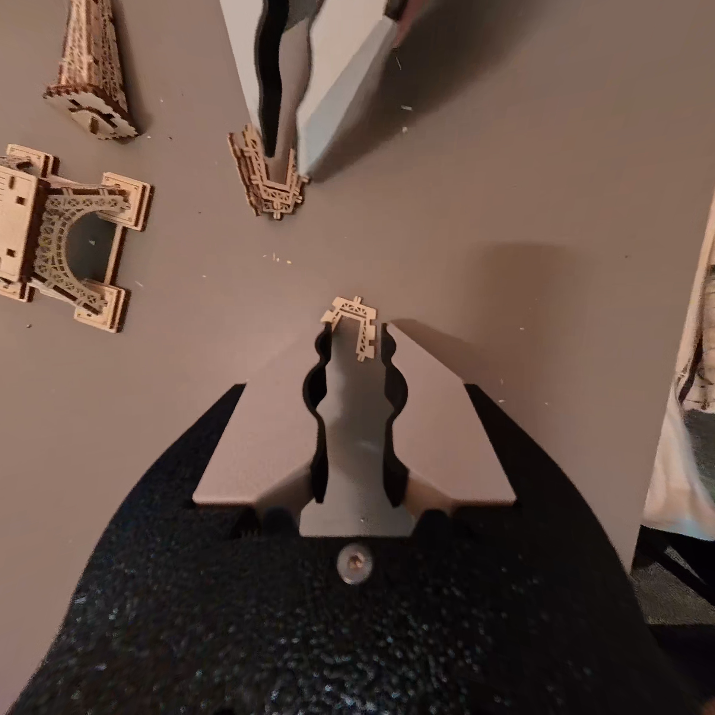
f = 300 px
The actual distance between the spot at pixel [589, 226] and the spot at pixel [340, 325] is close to 130mm.
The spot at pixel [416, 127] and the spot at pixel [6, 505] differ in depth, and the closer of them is the spot at pixel [416, 127].
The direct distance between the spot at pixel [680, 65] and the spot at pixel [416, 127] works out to 118mm.
